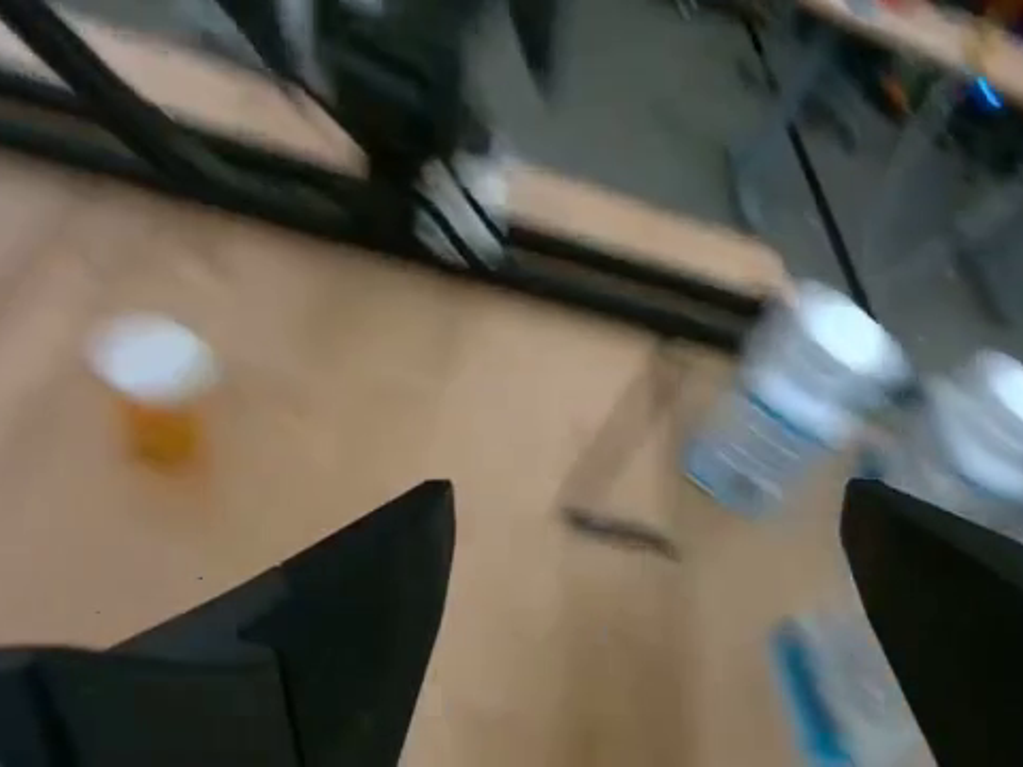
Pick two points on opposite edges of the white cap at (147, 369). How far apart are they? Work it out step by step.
Real size ~ 4.1 cm
Edges: (132, 396), (174, 322)
Apparent size = sqrt((174 - 132)**2 + (396 - 322)**2) = 85 px
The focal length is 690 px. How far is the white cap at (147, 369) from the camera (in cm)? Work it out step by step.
Depth = focal length * real size / apparent size = 690 * 4.1 / 85 = 33.3 cm
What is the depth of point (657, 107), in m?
2.79
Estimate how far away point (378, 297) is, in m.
0.48
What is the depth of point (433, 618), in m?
0.10
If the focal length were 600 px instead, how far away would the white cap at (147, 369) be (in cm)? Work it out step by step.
Depth = focal length * real size / apparent size = 600 * 4.1 / 85 = 28.9 cm
